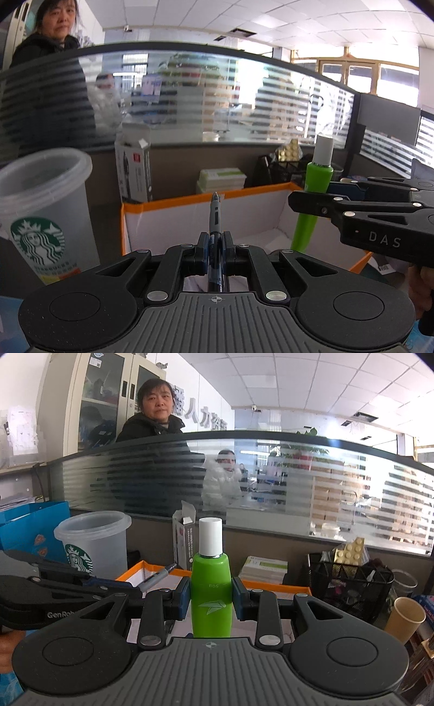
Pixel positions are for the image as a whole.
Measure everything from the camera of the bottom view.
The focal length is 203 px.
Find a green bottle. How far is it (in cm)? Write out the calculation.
Pixel: (210, 591)
Endpoints: (191, 577), (230, 577)
Size in pixels = 230 − 191 = 39 px
Physical size ≈ 2.6 cm
Depth = focal length × physical size / size in pixels = 203 × 2.6 / 39 = 13.5 cm
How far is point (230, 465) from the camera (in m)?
0.425
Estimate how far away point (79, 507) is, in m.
0.668
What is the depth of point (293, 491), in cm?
39.1
